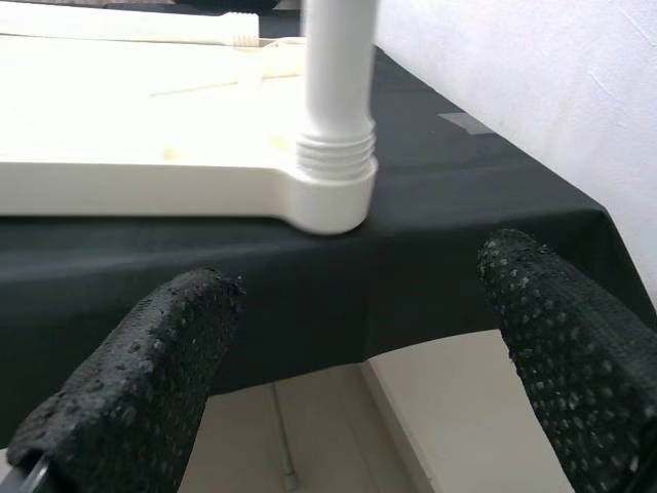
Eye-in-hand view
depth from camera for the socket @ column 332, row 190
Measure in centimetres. 23.1 centimetres
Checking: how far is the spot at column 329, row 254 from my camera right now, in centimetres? 23.4 centimetres
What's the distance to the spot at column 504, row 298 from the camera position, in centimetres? 8.6 centimetres
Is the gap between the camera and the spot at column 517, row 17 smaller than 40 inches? yes
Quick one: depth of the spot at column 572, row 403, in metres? 0.067 metres
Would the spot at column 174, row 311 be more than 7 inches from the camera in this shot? no
